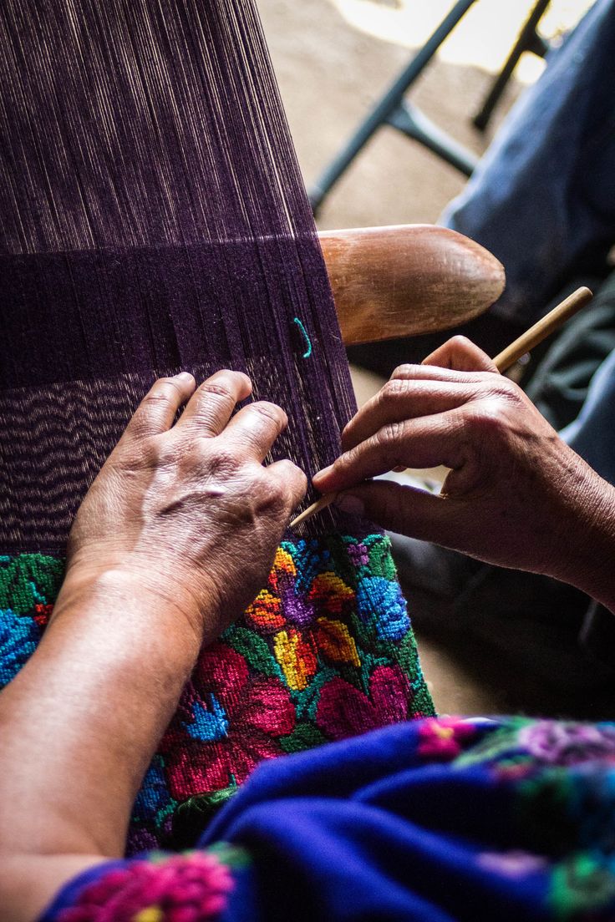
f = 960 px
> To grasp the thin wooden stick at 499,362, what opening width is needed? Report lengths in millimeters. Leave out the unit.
6
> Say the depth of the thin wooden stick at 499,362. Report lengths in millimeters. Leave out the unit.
420
